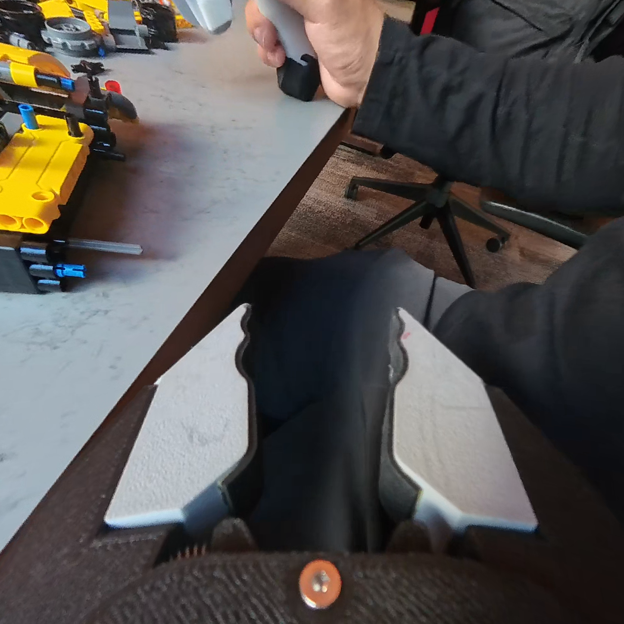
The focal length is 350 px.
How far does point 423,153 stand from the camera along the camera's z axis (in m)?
0.316

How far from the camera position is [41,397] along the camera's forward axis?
12.1 cm

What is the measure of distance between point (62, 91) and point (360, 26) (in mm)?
206

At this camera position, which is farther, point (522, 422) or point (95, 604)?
point (522, 422)

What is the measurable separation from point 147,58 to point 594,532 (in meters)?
0.408

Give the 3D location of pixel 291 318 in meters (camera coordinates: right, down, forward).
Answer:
(-0.018, 0.008, 0.318)

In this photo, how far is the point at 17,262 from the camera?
13.4 cm

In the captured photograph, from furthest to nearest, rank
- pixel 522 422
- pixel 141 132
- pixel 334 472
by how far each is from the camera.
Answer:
pixel 141 132 > pixel 334 472 > pixel 522 422

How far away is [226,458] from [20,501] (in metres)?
0.078

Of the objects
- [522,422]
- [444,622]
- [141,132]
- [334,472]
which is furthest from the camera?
[141,132]

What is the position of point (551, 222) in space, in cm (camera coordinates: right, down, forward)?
(23.2, -8.4, 33.5)

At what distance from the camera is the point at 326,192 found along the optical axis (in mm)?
1468

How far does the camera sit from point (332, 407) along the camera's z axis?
246 millimetres

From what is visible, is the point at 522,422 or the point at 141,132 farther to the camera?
the point at 141,132

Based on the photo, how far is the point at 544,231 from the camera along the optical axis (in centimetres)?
34.2

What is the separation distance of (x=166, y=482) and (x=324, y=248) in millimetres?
1208

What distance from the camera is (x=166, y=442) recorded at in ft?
0.244

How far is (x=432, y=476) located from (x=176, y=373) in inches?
2.75

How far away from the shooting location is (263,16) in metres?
0.276

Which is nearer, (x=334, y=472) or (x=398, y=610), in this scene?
(x=398, y=610)

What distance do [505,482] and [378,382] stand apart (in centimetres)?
18.4

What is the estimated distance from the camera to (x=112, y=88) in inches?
8.65

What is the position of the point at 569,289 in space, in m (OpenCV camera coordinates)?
(0.132, -0.011, 0.175)
